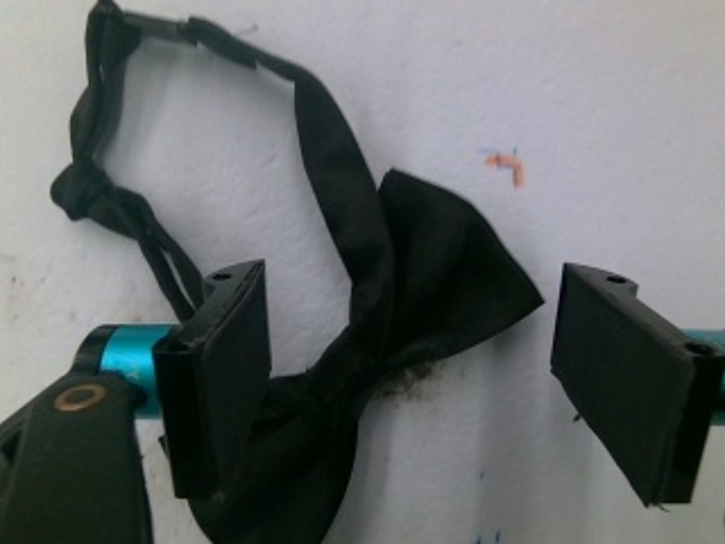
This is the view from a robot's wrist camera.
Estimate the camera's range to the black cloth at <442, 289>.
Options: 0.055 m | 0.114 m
0.114 m
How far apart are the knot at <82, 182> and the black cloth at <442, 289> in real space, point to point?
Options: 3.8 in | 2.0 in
3.8 in
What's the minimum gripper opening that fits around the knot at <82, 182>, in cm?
1.4 cm.
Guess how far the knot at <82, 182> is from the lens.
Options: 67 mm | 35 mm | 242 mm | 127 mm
127 mm
